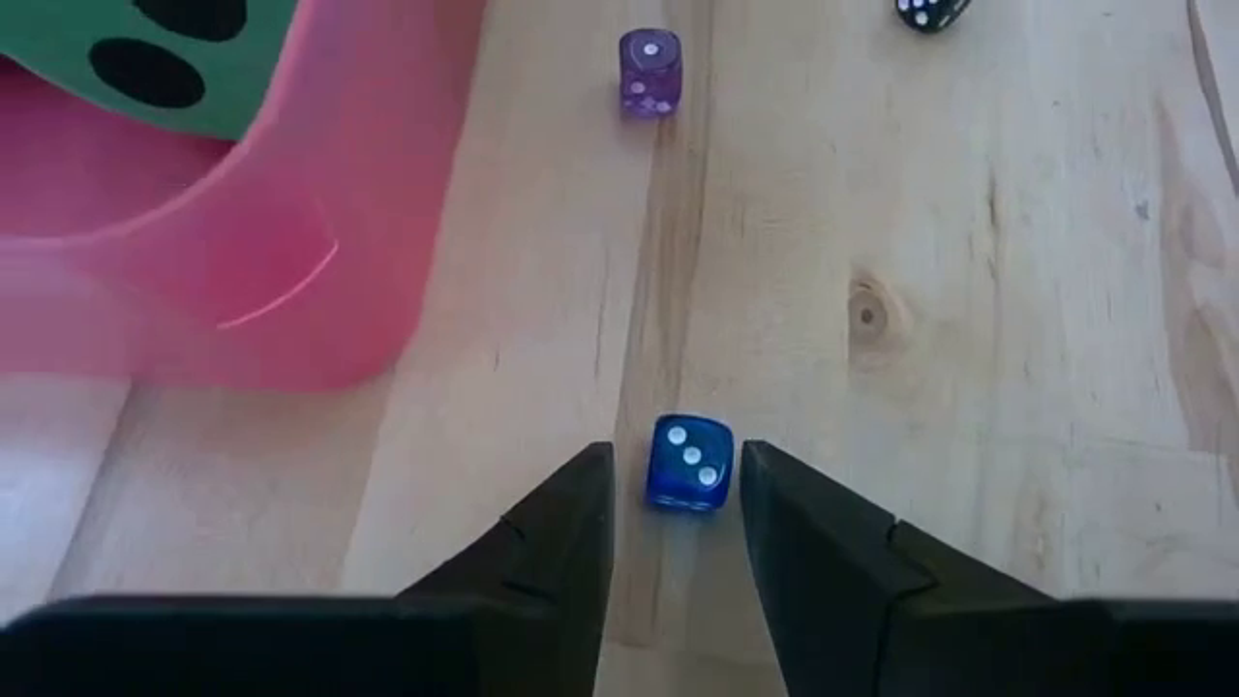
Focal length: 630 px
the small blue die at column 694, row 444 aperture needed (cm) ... 1.3
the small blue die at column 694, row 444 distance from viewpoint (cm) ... 10.7
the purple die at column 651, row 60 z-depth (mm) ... 133
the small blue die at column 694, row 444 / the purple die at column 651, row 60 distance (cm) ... 8.2
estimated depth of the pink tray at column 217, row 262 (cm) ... 6.4
